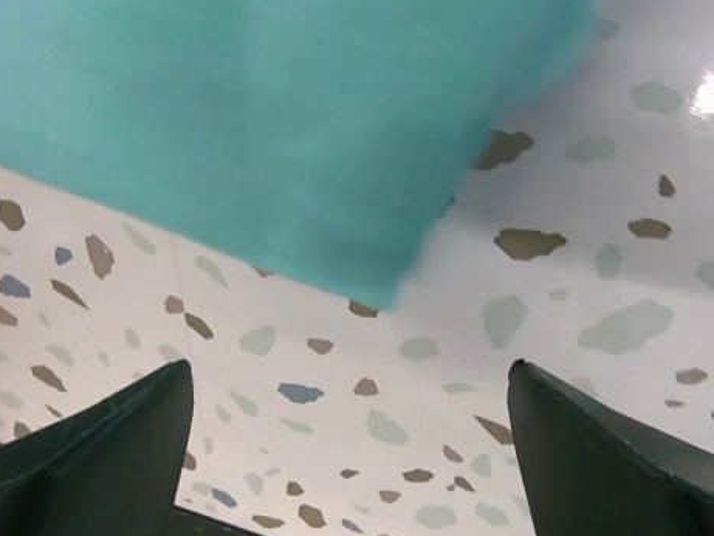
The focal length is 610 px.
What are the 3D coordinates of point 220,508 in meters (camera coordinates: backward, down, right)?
(-0.319, 0.129, -0.073)

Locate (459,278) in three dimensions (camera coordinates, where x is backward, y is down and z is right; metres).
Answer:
(-0.189, 0.003, 0.031)

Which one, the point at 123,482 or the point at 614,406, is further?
the point at 614,406

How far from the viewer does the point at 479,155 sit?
0.165 m

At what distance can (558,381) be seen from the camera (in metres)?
0.126

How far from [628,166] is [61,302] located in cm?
22.5

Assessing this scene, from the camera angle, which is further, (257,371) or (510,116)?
(257,371)

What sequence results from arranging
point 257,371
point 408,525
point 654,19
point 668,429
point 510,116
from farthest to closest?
point 408,525, point 257,371, point 668,429, point 510,116, point 654,19

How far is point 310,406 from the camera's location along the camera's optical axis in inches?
9.69

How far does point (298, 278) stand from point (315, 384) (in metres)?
0.054

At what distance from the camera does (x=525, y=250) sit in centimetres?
17.6

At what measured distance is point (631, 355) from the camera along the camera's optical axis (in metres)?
0.185

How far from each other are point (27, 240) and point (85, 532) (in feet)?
0.616

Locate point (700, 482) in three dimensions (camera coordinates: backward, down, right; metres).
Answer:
(-0.074, 0.027, 0.043)

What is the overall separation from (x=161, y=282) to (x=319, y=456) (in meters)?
0.102

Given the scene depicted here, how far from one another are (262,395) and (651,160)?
0.560 ft

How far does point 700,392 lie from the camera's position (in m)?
0.184

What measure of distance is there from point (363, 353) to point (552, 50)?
0.120m

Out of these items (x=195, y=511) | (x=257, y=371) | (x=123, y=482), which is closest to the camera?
(x=123, y=482)

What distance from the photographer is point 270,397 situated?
25.1cm

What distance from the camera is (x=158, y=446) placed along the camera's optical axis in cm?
12.0

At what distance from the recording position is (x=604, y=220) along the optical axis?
164 millimetres

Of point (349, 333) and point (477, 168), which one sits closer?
point (477, 168)
